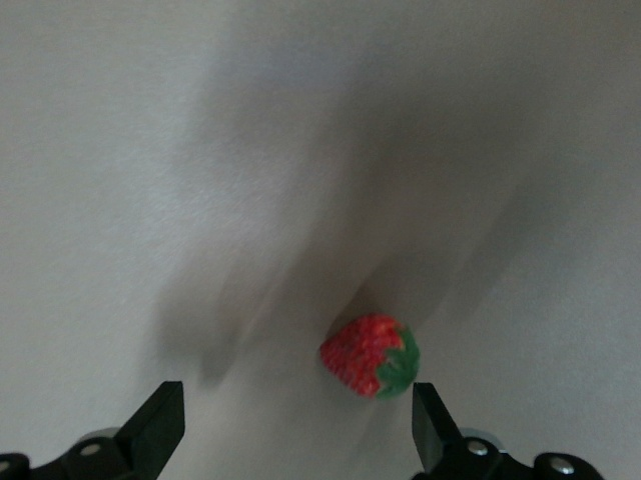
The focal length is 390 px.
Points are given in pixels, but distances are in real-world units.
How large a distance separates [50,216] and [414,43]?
143mm

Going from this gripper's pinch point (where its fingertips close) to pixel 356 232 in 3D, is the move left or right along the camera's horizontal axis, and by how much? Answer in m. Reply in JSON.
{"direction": "right", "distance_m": 0.023}

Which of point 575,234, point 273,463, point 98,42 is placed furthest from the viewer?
point 273,463

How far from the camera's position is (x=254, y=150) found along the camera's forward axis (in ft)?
0.454

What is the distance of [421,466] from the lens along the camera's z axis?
0.183 metres

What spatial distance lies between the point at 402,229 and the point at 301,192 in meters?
0.041

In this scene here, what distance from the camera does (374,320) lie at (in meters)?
0.154

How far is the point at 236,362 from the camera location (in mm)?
162

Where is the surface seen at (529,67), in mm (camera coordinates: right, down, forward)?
(73, -63, 136)

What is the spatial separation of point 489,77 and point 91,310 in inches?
6.81

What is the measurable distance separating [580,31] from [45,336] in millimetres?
230

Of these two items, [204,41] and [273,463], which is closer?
[204,41]

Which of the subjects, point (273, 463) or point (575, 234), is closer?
point (575, 234)

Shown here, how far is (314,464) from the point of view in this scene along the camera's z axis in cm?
17.9

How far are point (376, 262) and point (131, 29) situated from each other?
11.7 cm

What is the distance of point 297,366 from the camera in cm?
16.4

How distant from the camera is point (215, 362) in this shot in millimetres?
161

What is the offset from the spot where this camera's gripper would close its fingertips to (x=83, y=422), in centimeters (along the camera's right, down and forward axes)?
(-9.3, 1.4, 0.1)

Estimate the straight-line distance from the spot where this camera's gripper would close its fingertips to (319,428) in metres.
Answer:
0.024

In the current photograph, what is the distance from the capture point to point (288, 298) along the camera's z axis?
0.509ft

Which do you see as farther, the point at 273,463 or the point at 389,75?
the point at 273,463

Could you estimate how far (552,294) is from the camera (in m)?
0.162

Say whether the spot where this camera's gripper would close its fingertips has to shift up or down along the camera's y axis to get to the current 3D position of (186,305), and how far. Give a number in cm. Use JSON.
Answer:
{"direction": "up", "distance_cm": 3.8}

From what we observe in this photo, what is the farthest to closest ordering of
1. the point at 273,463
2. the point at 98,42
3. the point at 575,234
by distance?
the point at 273,463
the point at 575,234
the point at 98,42

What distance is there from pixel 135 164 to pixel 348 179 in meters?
0.076

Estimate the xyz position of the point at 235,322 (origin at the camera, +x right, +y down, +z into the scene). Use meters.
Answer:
(-0.035, 0.032, 0.157)

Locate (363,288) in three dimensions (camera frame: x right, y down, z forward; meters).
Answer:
(0.016, 0.018, 0.156)
